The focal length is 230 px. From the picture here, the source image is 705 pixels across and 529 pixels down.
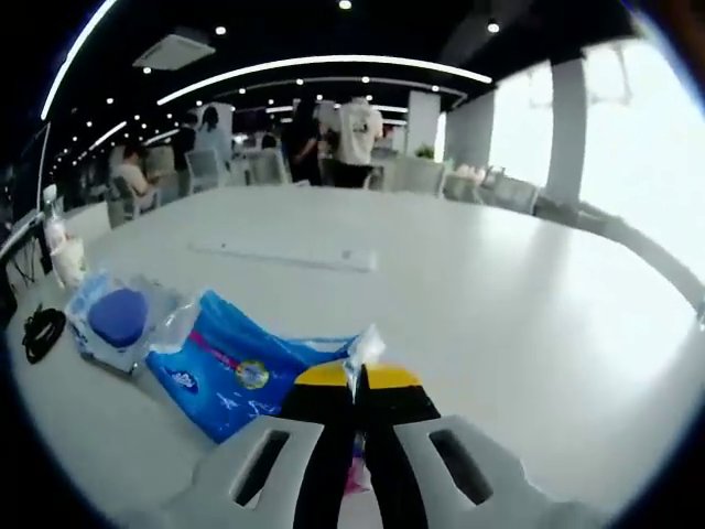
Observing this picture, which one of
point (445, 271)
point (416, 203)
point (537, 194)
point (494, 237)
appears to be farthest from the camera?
point (537, 194)

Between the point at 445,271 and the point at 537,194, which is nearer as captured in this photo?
the point at 445,271

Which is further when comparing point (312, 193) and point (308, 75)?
point (308, 75)

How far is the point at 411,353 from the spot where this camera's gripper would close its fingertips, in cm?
5.6

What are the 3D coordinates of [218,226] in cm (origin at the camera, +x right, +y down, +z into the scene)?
(-28.2, -6.9, 41.4)

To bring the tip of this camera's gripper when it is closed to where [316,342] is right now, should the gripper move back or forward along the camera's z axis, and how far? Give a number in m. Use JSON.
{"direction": "forward", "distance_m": 0.049}

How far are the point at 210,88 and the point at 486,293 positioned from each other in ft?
18.800

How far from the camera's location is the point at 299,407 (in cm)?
6.8

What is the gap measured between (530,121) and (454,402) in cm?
361.2

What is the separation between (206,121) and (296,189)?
8.101 ft

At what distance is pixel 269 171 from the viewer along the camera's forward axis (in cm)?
204.3

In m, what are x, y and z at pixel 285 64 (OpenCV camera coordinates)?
(-1.216, -3.342, 2.806)

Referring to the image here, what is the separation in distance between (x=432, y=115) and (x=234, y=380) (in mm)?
5757

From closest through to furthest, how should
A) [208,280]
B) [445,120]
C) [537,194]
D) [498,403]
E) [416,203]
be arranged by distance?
[498,403] < [208,280] < [416,203] < [537,194] < [445,120]

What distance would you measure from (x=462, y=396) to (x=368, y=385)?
0.317 feet

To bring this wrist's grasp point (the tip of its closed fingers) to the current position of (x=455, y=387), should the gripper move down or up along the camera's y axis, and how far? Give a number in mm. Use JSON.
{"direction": "down", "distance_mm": 36}

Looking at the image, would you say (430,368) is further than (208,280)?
No

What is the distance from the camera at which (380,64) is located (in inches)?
126.26

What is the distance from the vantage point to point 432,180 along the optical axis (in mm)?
1850

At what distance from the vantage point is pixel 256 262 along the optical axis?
28.9 cm

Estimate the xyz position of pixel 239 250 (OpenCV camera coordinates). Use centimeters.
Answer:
(-17.5, -1.4, 31.7)

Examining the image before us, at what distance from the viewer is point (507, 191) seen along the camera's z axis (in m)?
1.922

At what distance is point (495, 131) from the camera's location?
3060mm

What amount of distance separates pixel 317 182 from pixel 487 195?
182.0cm

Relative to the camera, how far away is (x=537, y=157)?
6.901ft

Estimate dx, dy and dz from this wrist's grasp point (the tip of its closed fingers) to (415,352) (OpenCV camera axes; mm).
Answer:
(35, 18, 44)

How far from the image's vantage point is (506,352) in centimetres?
16.6
